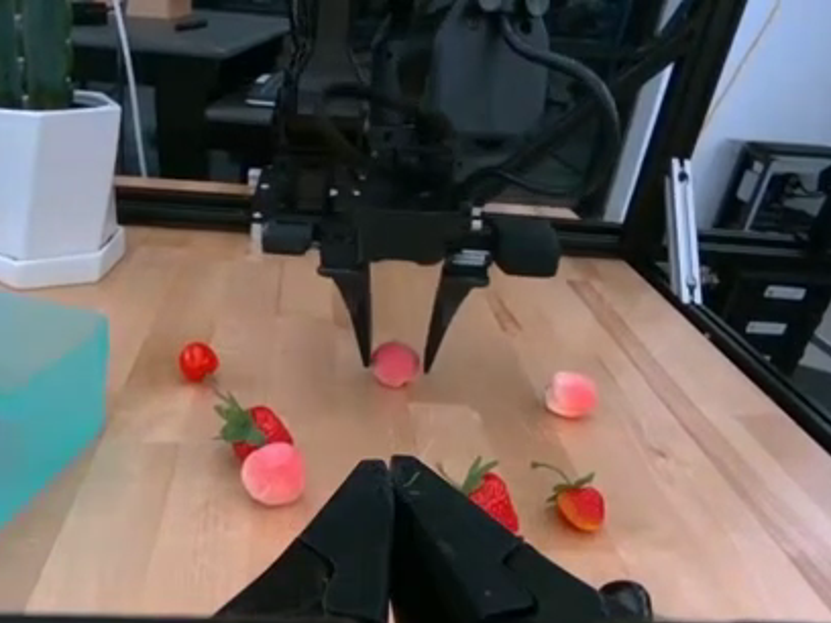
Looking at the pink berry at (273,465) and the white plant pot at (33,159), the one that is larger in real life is the white plant pot.
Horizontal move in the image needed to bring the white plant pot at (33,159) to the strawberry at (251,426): right.
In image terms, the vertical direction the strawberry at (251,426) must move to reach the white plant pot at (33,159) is up.
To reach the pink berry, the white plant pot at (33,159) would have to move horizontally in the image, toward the right.
